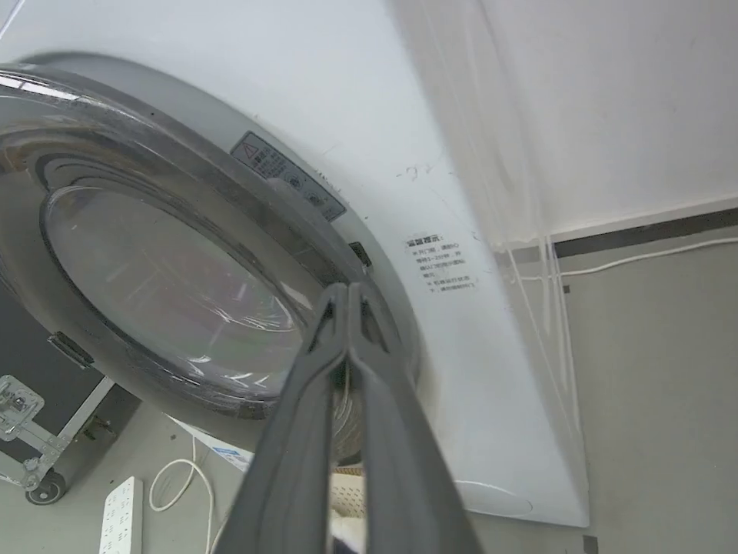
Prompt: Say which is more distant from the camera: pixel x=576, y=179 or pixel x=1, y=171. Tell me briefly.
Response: Looks like pixel x=576, y=179.

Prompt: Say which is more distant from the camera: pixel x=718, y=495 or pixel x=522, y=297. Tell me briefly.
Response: Looks like pixel x=718, y=495.

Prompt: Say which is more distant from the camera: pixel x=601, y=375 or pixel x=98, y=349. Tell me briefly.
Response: Looks like pixel x=601, y=375.

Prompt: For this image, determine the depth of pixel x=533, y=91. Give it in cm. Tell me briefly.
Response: Depth: 63.1 cm.

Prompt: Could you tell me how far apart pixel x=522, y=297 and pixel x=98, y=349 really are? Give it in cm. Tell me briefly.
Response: Roughly 49.7 cm.

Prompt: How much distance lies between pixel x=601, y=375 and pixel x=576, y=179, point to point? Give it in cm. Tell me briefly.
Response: approx 34.5 cm

